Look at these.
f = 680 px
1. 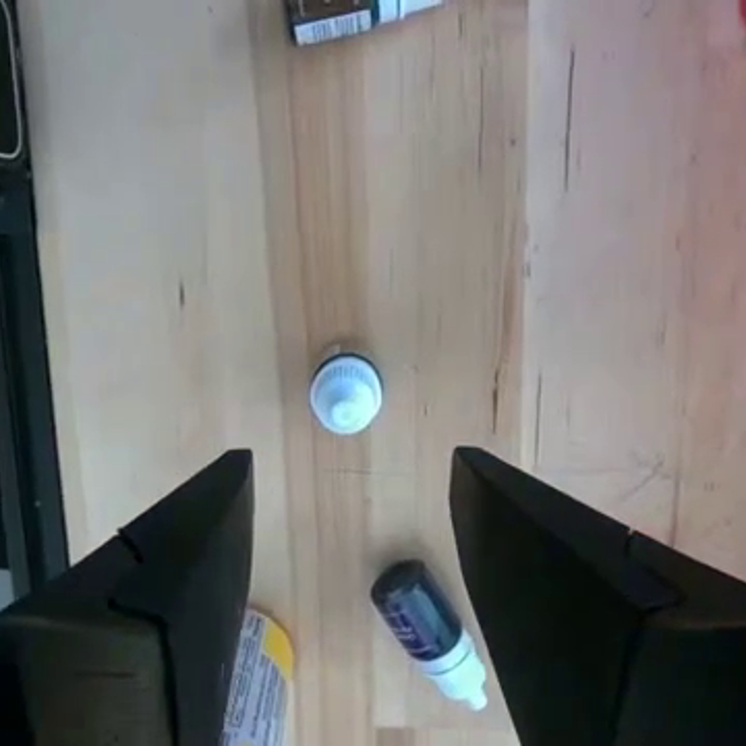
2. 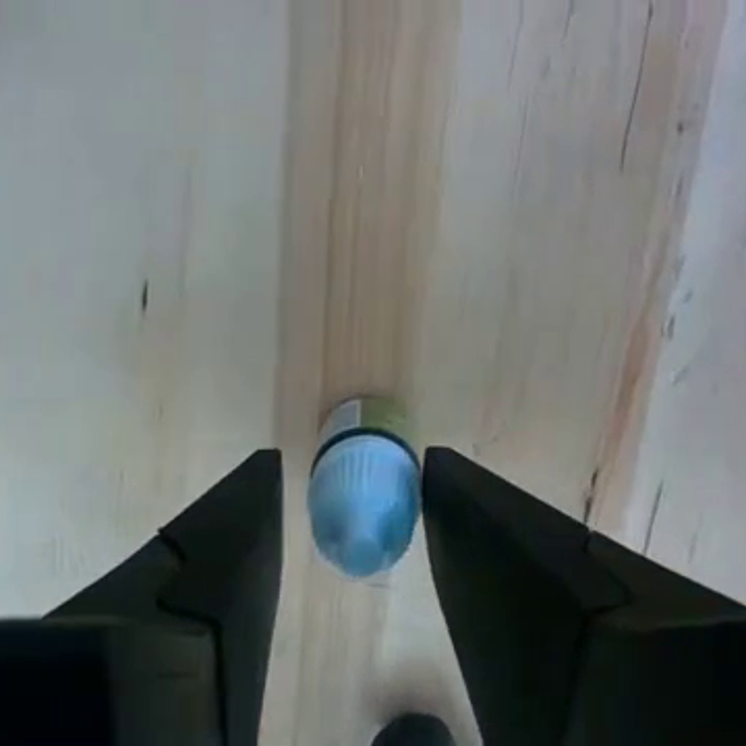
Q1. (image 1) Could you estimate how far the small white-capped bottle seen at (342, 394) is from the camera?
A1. approximately 160 millimeters

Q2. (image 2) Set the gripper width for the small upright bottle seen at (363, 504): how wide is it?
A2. approximately 17 millimeters

